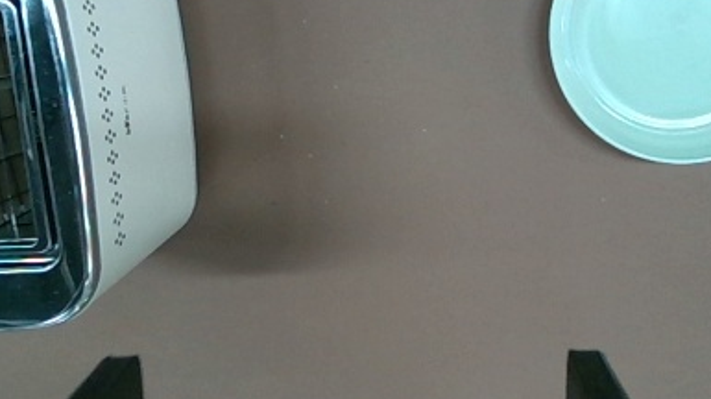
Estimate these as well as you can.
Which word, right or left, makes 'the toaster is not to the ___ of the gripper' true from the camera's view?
Right.
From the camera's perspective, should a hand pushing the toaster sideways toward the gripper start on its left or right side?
Left.
